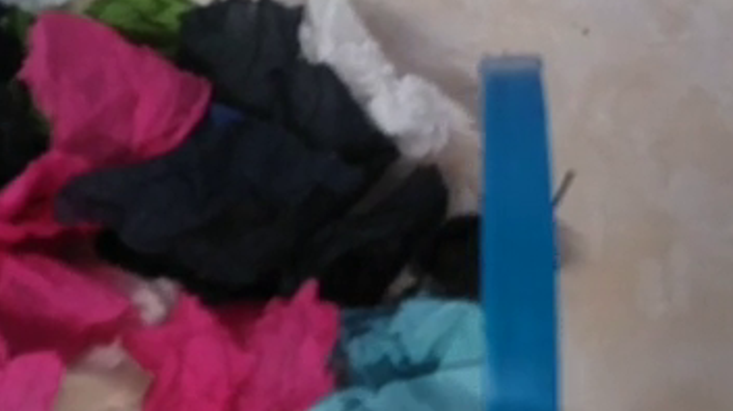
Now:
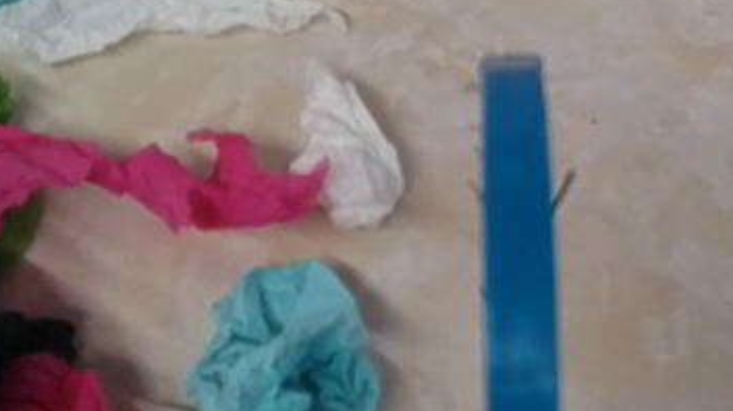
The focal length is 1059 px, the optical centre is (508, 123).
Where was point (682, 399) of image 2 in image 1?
[679, 352]
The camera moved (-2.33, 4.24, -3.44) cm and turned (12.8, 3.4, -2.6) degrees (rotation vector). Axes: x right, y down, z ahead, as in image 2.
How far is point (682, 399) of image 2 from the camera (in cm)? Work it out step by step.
Same point in image 1: (679, 352)
Lens distortion: small
With the camera's turn undone = (679, 352) rotated by (-12.8, -3.4, 2.6) degrees = (609, 621)
Shift in y = 621 − 399 = 222 px
Pixels from centre = 621 − 123 = 498 px
Depth = (focal length × move down − pixels from centre × move ahead) ÷ shift = (1059 × 4.24 − 498 × (-3.44)) ÷ 222 = (4490.16 − (-1713.12)) ÷ 222 = 6203.28 ÷ 222 = 27.9 cm
